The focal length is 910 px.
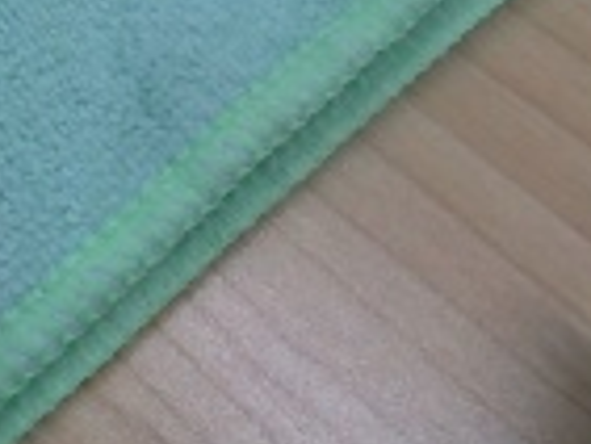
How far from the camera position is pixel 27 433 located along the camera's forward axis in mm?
96

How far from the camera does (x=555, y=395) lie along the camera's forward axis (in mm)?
107

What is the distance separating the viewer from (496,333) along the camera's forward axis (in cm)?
10.9

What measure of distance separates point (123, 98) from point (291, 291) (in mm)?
31

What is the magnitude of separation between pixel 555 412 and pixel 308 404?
2.7cm

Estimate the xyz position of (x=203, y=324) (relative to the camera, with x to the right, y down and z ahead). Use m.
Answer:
(-0.011, 0.012, 0.104)

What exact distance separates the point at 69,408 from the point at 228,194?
0.031m

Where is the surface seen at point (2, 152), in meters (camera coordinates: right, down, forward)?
(-0.035, -0.008, 0.105)

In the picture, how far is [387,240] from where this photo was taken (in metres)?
0.112

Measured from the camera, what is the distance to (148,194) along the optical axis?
10.5 cm

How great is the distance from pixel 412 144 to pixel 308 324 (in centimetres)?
2.8

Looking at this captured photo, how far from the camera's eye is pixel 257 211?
0.361 feet

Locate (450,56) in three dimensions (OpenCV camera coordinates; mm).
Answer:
(19, -22, 125)

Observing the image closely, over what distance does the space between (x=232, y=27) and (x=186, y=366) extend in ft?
0.142

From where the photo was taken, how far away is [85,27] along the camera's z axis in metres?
0.113

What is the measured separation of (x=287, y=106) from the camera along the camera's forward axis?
111 mm

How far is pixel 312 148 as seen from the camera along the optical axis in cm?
11.4
